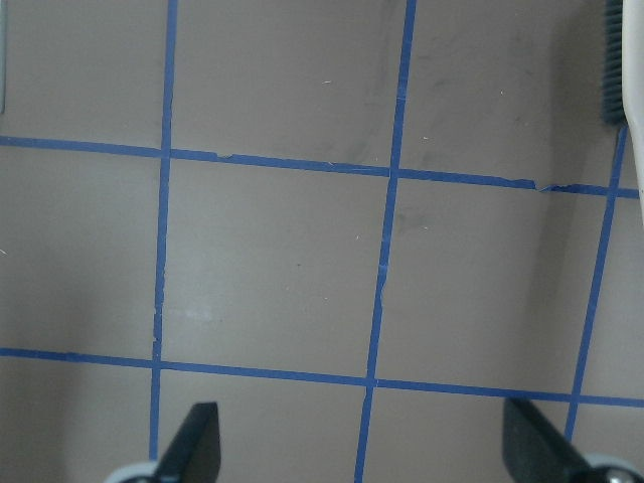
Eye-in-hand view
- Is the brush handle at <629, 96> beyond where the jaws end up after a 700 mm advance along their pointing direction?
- No
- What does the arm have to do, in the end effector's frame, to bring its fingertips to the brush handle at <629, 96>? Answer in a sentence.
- The fingertips will meet the brush handle at <629, 96> after a gripper-frame move of 273 mm to the right, 166 mm up and 298 mm forward.
